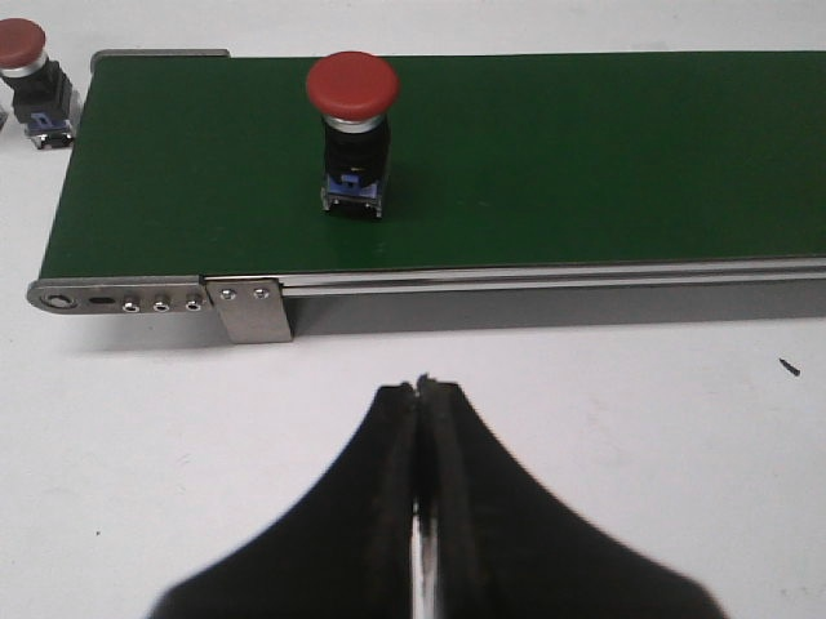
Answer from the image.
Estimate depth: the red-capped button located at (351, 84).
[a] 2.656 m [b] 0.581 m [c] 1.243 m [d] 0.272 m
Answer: [d] 0.272 m
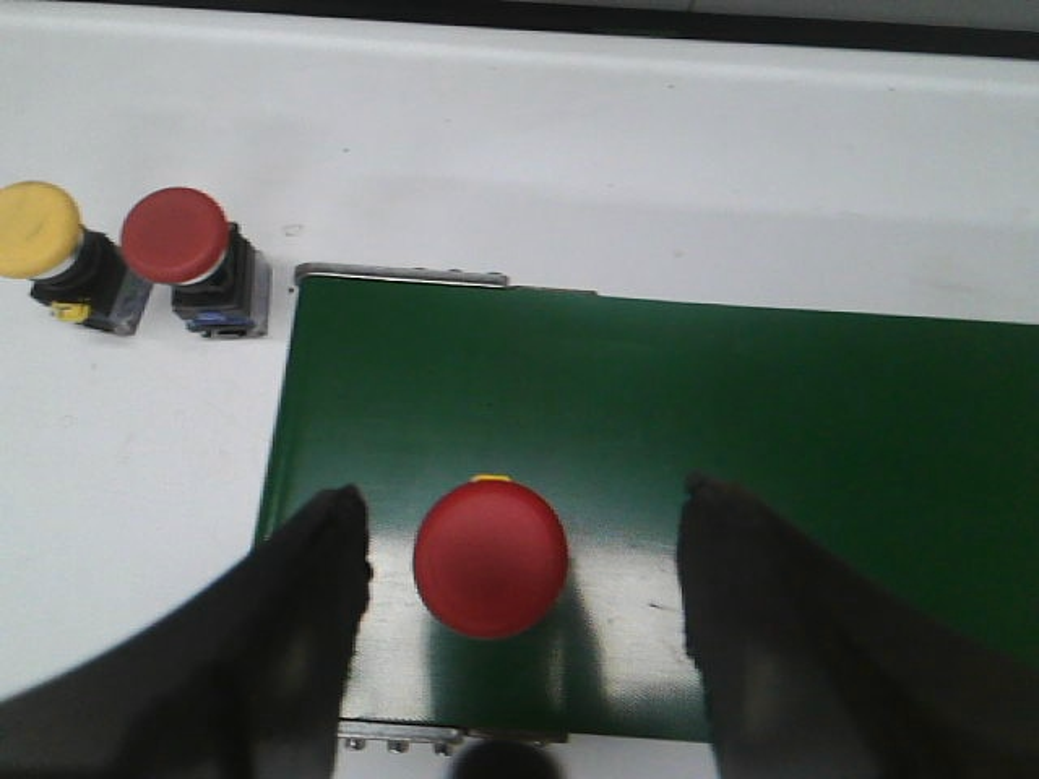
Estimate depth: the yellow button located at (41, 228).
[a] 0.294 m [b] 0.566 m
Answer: [a] 0.294 m
